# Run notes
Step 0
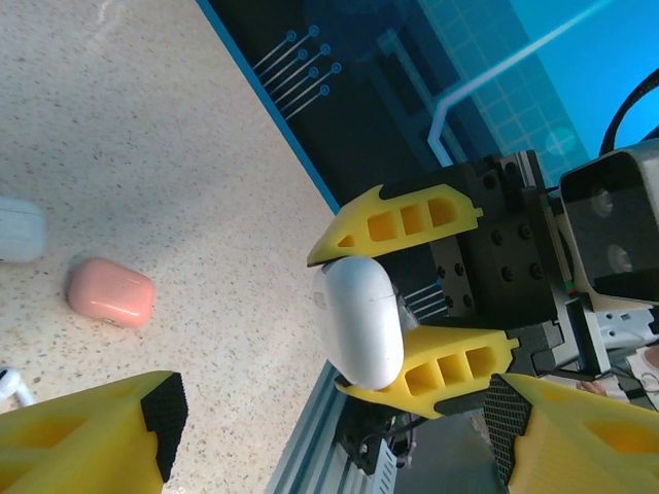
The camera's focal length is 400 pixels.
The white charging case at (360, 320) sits 12.2 centimeters from the camera.
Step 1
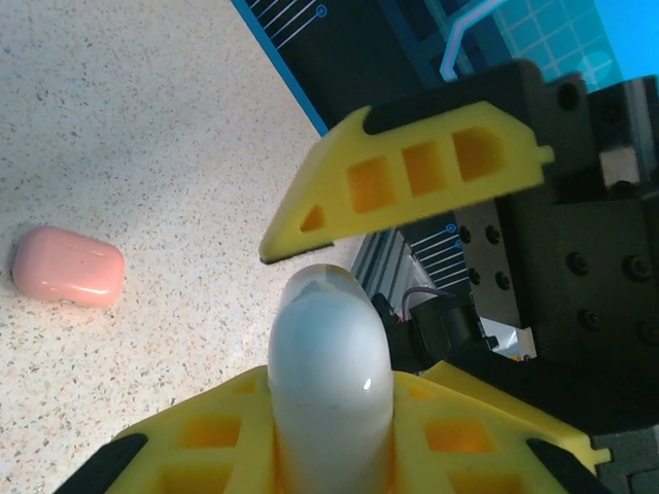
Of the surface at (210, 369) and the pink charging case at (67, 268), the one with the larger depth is the surface at (210, 369).
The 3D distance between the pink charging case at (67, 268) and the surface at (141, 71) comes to 23.2 centimeters.
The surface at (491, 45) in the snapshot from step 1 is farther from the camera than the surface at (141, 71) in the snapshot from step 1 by 20.1 centimeters.
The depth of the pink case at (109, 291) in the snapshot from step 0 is 28.6 centimeters.
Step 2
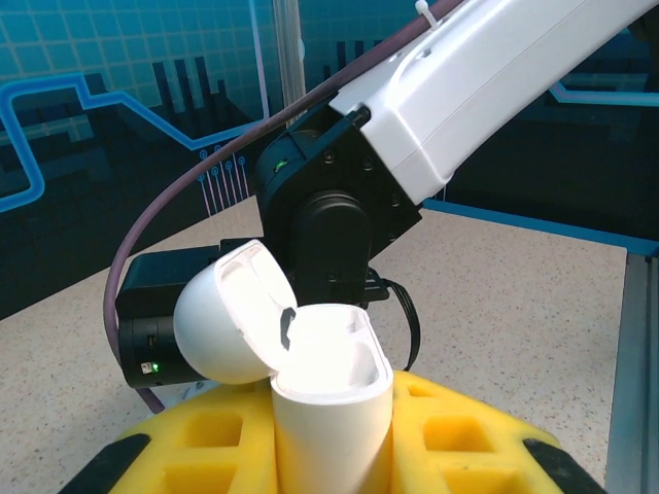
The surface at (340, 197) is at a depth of 16.6 centimeters.
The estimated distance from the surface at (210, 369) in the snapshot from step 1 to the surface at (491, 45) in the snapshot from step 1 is 57.8 centimeters.
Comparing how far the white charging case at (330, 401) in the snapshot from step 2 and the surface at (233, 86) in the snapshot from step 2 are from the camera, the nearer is the white charging case at (330, 401) in the snapshot from step 2.
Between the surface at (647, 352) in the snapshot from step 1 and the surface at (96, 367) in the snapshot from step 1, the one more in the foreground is the surface at (647, 352) in the snapshot from step 1.
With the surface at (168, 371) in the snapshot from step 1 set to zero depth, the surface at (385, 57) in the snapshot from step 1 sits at 34.3 centimeters.
